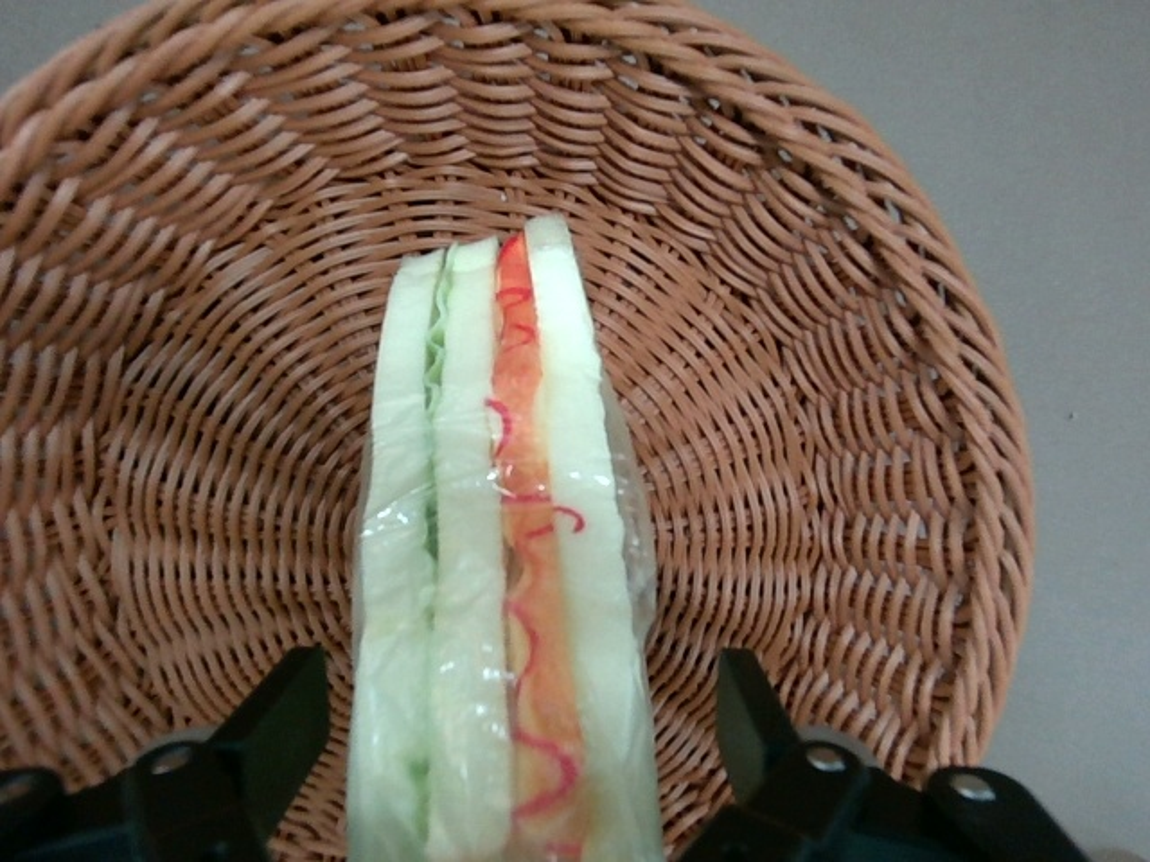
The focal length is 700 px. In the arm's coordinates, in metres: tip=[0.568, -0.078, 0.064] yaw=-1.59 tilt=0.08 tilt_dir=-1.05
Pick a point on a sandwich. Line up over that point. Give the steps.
Sandwich: pixel (504, 539)
Spot straight below the gripper: (528, 663)
Error right in the image ≈ -0.004 m
Error up in the image ≈ 0.039 m
Image right, in the arm's axes = (cos(yaw), sin(yaw)) = (cos(-1.59), sin(-1.59)) = (-0.019, -1.000)
Image up, in the arm's axes = (-sin(yaw), cos(yaw)) = (1.000, -0.019)
Move = error right × image right + error up × image up = -0.004 × (-0.019, -1.000) + 0.039 × (1.000, -0.019) = (0.039, 0.003) m
Target = tip + move = (0.568, -0.078) + (0.039, 0.003) = (0.607, -0.075) m
Length of the move = √(0.039² + 0.003²) = 0.039 m
Already lined up (within 0.02 m)? 0.039 ≥ 0.02, so no
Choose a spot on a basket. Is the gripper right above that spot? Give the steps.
Basket: pixel (809, 360)
Spot straight below the gripper: (528, 663)
Error right in the image ≈ 0.084 m
Error up in the image ≈ 0.070 m
Image right, in the arm's axes = (cos(yaw), sin(yaw)) = (cos(-1.59), sin(-1.59)) = (-0.019, -1.000)
Image up, in the arm's axes = (-sin(yaw), cos(yaw)) = (1.000, -0.019)
Move = error right × image right + error up × image up = 0.084 × (-0.019, -1.000) + 0.070 × (1.000, -0.019) = (0.068, -0.085) m
Target = tip + move = (0.568, -0.078) + (0.068, -0.085) = (0.636, -0.163) m
Length of the move = √(0.068² + (-0.085)²) = 0.109 m
Lined up (within 0.02 m)? 0.109 ≥ 0.02, so no
